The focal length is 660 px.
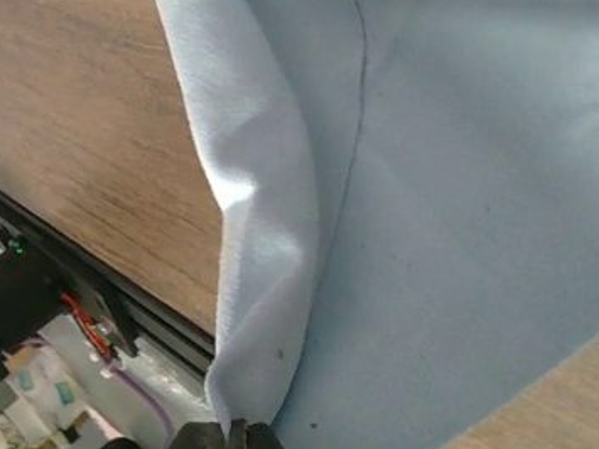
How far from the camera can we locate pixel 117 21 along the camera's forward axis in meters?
0.198

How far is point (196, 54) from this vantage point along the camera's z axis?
138mm

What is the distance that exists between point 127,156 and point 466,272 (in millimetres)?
165

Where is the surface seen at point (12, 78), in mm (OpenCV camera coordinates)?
(-138, -70, 301)

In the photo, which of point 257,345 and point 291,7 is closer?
point 257,345

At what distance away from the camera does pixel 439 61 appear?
0.122 metres

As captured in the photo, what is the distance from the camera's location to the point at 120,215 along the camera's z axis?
308 mm

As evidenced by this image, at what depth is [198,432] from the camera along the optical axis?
0.086m

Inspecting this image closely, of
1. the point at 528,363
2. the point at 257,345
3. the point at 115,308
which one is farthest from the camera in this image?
the point at 115,308

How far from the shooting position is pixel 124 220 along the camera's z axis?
0.310 meters

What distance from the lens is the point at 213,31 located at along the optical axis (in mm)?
136

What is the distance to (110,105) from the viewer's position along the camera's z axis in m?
0.241

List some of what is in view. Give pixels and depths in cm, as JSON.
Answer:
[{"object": "light blue cloth", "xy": [488, 120], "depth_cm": 12.1}]

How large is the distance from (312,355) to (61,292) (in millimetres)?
373

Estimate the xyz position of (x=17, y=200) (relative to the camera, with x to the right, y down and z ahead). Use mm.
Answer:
(-201, -18, 450)

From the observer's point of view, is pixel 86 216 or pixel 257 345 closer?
pixel 257 345
